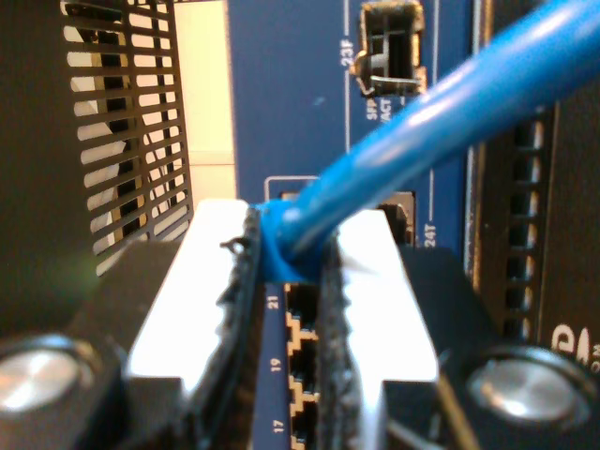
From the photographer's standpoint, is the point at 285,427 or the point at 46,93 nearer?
the point at 285,427

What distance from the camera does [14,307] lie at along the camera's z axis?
0.289 metres

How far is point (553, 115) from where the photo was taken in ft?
0.325

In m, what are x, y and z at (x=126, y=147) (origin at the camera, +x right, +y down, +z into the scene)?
(-0.132, -0.055, 0.419)

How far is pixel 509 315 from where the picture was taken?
4.23 inches

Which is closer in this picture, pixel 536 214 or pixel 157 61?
pixel 536 214

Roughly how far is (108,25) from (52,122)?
10.2cm

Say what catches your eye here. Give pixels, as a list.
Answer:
- blue cable (450, 113)

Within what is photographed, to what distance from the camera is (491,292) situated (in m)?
0.107

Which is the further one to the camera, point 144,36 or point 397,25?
point 144,36

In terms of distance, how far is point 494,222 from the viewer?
0.342 ft

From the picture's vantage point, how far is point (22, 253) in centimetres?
29.8

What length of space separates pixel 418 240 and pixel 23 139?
0.255m

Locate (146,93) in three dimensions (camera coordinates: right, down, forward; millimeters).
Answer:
(-127, -103, 457)

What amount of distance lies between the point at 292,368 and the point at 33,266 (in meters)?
0.225

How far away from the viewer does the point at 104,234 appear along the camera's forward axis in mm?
382

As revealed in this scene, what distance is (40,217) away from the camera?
313 millimetres

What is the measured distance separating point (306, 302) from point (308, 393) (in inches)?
0.85
